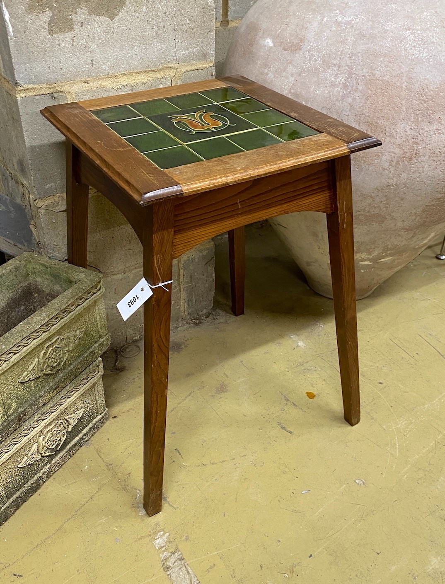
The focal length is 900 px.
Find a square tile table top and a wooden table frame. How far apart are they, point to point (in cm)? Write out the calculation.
Square tile table top: pixel (201, 137), depth ≈ 147.3 cm
Wooden table frame: pixel (206, 216), depth ≈ 141.7 cm
Gap in the image plane ≈ 13.5 cm
Depth gap = 147.3 − 141.7 = 5.6 cm
Distance = √(gap in the image plane² + depth gap²) = √(13.5² + 5.6²) = 14.6 cm
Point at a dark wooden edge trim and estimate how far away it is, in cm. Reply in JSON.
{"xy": [304, 114], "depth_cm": 156.4}
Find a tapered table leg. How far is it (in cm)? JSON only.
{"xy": [156, 347], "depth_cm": 145.7}
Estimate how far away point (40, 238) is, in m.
1.791
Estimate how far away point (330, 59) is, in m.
1.721
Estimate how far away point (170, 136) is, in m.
1.475
